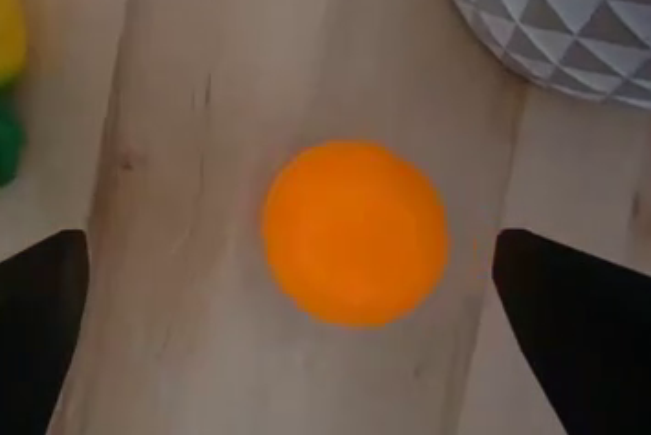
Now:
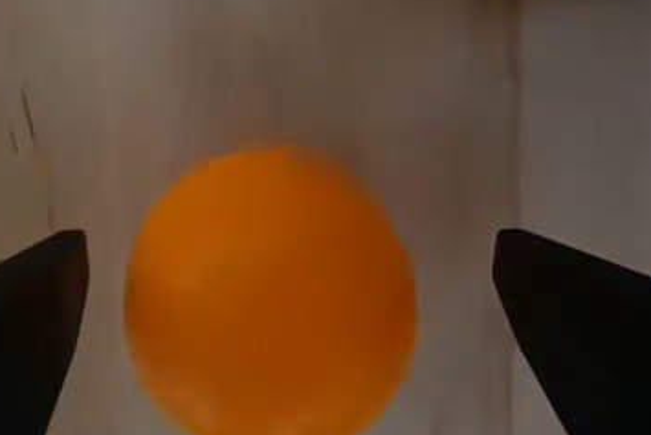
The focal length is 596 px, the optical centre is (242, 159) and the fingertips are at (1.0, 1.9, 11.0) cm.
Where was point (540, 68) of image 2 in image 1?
[528, 139]
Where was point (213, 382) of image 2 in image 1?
[327, 260]
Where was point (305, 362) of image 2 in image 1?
[384, 259]
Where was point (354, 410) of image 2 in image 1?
[406, 296]
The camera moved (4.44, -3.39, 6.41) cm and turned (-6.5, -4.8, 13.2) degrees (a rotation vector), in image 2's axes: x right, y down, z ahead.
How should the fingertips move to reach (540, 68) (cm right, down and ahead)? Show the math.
Same point in image 1: (528, 139)
Lens distortion: small
Without the rotation = (528, 139) rotated by (6.5, 4.8, -13.2) degrees = (576, -6)
Disparity in y = -6 - 68 = -74 px
Pixels from centre = -6 - 159 = -165 px
Depth = (focal length · move down - pixels from centre · move ahead) / disparity = (596 · (-3.39) - (-165) · 6.41) / (-74) = (-2020.44 - (-1057.65)) / (-74) = -962.79 / (-74) = 13.0 cm
Right of the camera = (x - centre x) · depth / focal length = (540 - 242) · 13.0 / 596 = 6.5 cm
Down from the camera = (y - centre y) · depth / focal length = (68 - 159) · 13.0 / 596 = -2.0 cm
From the fingertips = (right, down, depth) - fingertips = (6.5, -2.0, 13.0) - (1.0, 1.9, 11.0) = (5.5, -3.9, 2.0) cm
If I closed now, would that point be between the fingertips? no
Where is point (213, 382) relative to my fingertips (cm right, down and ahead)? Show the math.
Same point in image 1: (327, 260)
Lens distortion: small
Without the rotation = (327, 260) rotated by (6.5, 4.8, -13.2) degrees = (390, 165)
Disparity in y = 165 - 382 = -217 px
Pixels from centre = 165 - 159 = 6 px
Depth = (focal length · move down - pixels from centre · move ahead) / disparity = (596 · (-3.39) - 6 · 6.41) / (-217) = (-2020.44 - 38.46) / (-217) = -2058.9 / (-217) = 9.5 cm
Right of the camera = (x - centre x) · depth / focal length = (213 - 242) · 9.5 / 596 = -0.5 cm
Down from the camera = (y - centre y) · depth / focal length = (382 - 159) · 9.5 / 596 = 3.6 cm
From the fingertips = (right, down, depth) - fingertips = (-0.5, 3.6, 9.5) - (1.0, 1.9, 11.0) = (-1.5, 1.7, -1.5) cm
If I closed now, would that point be between the fingertips? maybe
